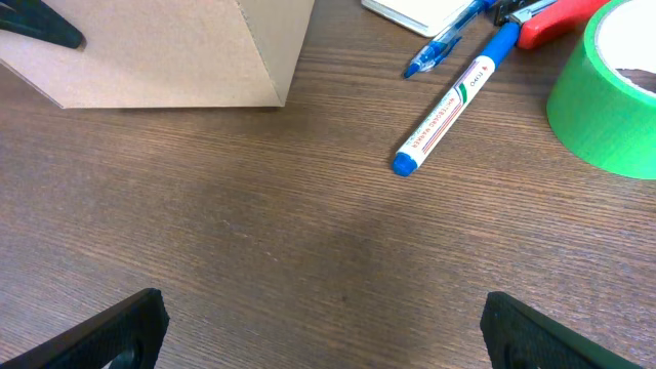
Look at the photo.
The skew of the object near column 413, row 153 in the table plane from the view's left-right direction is 49 deg.
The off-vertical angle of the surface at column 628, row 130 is 0 deg.
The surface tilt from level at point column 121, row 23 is 86 deg.
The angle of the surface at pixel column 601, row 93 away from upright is 2 deg.
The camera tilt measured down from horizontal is 59 deg.
